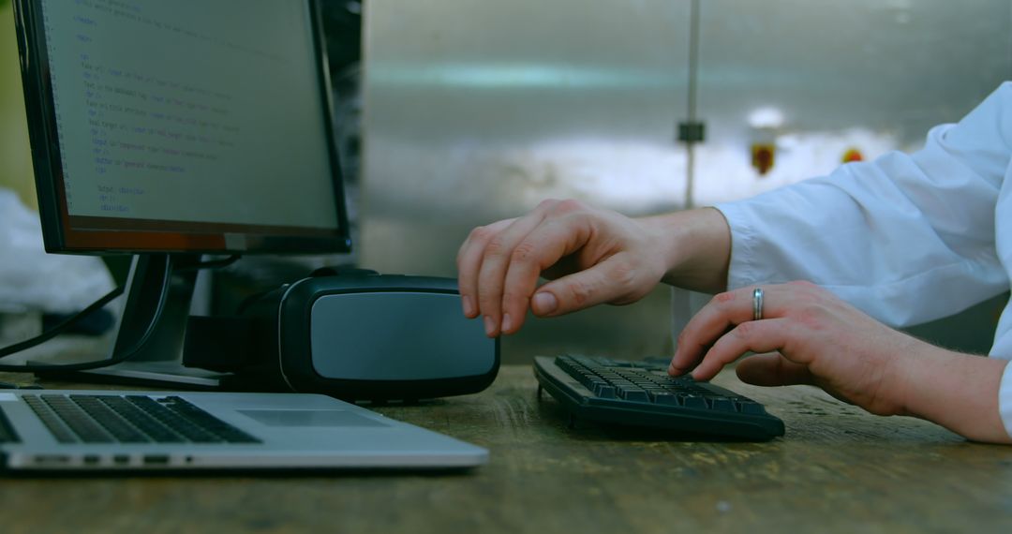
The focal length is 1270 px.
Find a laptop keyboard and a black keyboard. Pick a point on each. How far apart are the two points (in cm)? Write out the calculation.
Laptop keyboard: at (130, 419), depth ≈ 89.6 cm
Black keyboard: at (652, 397), depth ≈ 98.1 cm
Difference across the image ≈ 37.9 cm
Depth difference = 98.1 - 89.6 = 8.5 cm
Straight-line distance = √(difference across the image² + depth difference²) = √(37.9² + 8.5²) = 38.8 cm
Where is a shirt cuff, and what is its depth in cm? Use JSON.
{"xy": [740, 245], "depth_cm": 137.6}
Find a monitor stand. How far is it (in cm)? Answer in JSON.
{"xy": [162, 337], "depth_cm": 141.8}
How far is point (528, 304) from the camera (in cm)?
107.1
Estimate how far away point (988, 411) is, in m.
1.002
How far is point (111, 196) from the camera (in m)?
1.169
